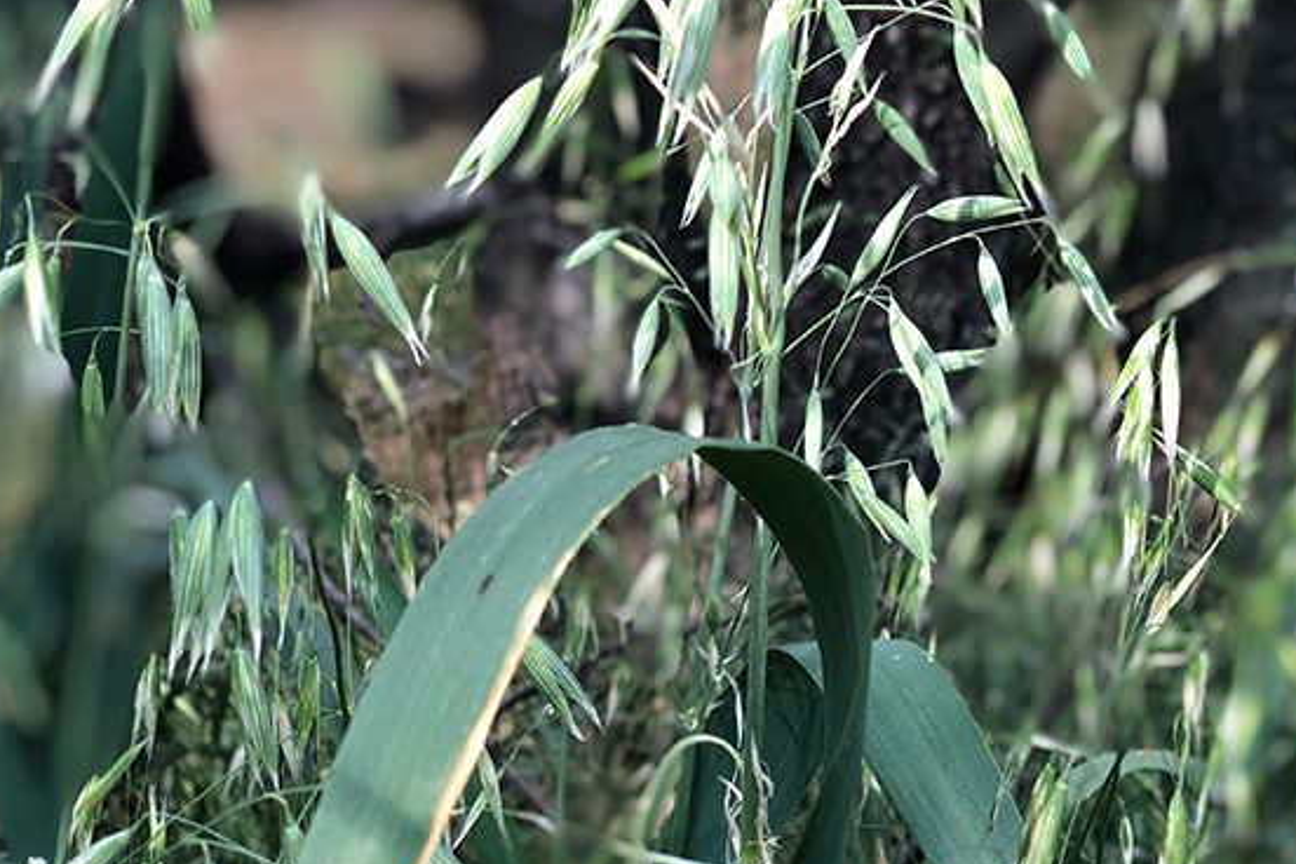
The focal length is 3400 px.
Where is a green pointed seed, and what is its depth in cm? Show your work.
Position in the image: (374, 280)
Endpoints: (332, 210), (423, 358)
Span in pixels = √((423 − 332)² + (358 − 210)²) = 174 px
Physical span ≈ 2.2 cm
Depth = focal length × physical span ÷ span in pixels = 3400 × 2.2 ÷ 174 = 43.0 cm
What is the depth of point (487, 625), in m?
0.38
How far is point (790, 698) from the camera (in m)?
0.46
